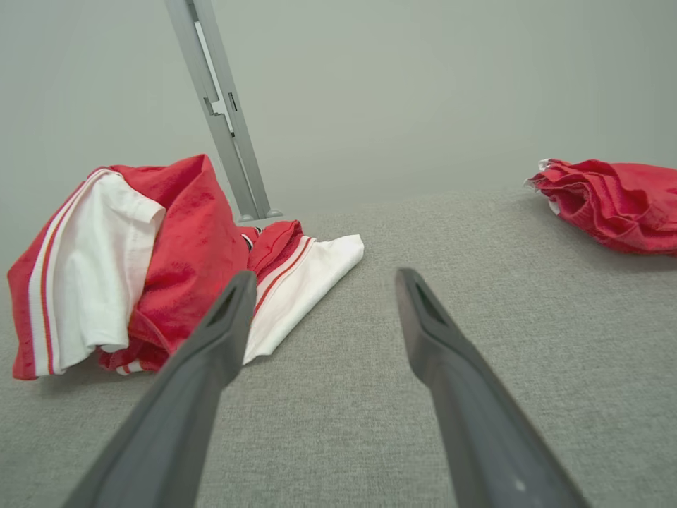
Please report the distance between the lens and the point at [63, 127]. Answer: That's 69.2 cm.
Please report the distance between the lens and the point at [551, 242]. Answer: That's 31.1 cm.
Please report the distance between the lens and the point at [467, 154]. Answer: That's 74.7 cm.
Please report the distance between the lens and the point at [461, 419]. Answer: That's 6.9 cm.
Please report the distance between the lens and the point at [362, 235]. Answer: That's 37.4 cm.
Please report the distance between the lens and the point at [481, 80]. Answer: That's 67.1 cm.
